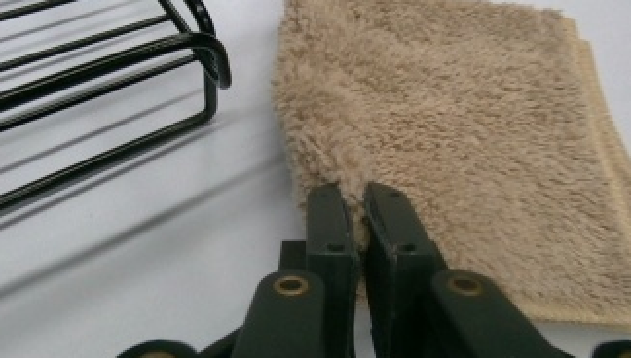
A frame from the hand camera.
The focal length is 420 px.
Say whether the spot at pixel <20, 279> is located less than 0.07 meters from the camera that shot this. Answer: no
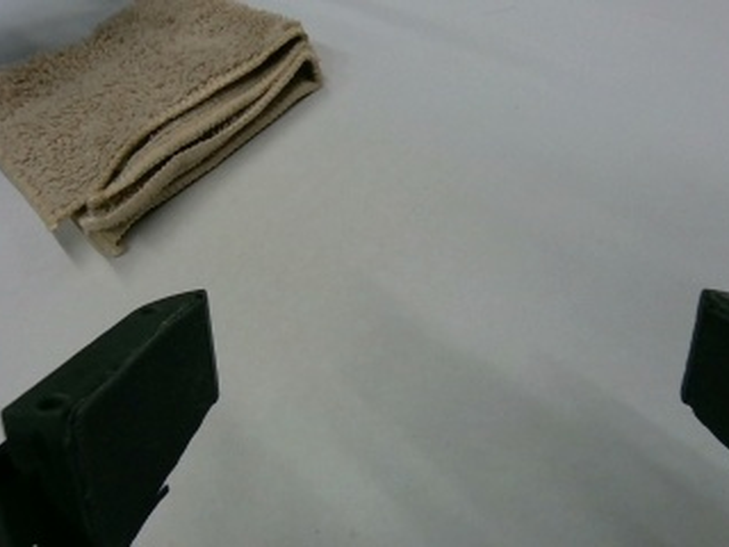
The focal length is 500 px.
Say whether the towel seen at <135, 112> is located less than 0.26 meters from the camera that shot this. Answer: yes
